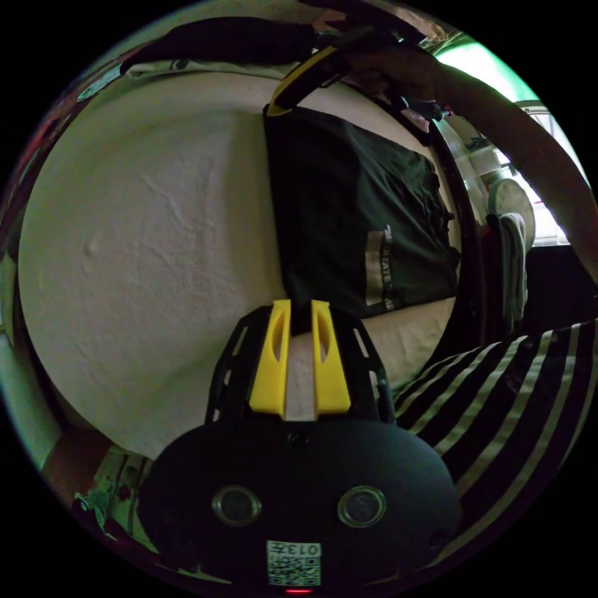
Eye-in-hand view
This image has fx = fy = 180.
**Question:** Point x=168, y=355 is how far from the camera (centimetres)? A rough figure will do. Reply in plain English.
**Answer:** Relative to the camera, point x=168, y=355 sits at a depth of 14 cm.

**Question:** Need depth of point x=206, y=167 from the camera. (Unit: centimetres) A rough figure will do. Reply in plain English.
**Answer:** Point x=206, y=167 is at a depth of 14 cm.

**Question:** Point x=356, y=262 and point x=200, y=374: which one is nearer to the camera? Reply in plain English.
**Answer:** In the comparison between point x=356, y=262 and point x=200, y=374, the closer to the camera is point x=200, y=374.

